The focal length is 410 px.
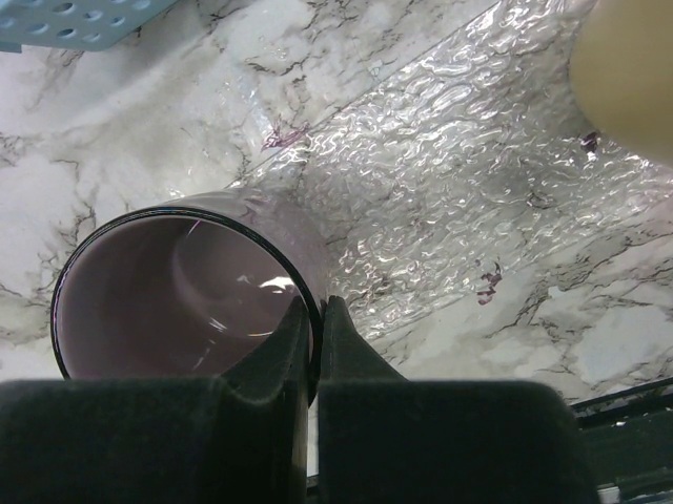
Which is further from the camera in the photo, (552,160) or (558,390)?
(558,390)

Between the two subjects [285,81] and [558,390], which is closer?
[285,81]

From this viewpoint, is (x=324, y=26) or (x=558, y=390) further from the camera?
(x=558, y=390)

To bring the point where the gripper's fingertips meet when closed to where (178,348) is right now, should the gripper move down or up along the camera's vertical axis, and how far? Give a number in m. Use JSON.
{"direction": "down", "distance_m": 0.022}

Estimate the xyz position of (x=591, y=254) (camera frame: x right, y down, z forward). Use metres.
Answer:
(0.128, 0.000, 0.208)

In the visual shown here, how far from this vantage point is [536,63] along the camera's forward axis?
0.602 feet

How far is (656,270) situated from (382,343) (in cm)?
14.7

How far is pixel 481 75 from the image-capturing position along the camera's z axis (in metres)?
0.19

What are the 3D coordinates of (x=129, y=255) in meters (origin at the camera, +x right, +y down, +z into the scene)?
(-0.081, 0.000, 0.158)

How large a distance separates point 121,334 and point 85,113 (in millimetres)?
138

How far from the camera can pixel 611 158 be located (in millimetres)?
192

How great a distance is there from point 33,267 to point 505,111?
29.3 cm

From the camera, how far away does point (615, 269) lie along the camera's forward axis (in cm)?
20.9

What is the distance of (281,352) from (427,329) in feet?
0.51

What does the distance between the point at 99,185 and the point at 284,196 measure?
11.0cm

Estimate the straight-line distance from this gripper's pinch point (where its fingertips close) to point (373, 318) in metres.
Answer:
0.09

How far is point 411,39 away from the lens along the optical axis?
0.617ft

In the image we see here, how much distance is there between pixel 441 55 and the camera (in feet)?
0.62

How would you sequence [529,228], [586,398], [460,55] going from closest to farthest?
[460,55], [529,228], [586,398]

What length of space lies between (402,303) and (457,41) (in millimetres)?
134

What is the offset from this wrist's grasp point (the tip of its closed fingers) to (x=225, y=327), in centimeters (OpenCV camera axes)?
(-5.2, 1.7, 5.8)

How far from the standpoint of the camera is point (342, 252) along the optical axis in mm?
227

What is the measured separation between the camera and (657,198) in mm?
195

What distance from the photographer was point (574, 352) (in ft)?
0.74

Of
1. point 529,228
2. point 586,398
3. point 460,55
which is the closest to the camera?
point 460,55

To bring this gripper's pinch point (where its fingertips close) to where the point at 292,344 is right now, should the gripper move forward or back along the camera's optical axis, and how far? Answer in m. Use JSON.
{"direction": "back", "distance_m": 0.050}

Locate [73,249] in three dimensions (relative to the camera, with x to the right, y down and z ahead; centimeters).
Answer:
(-16.5, -0.3, 25.3)
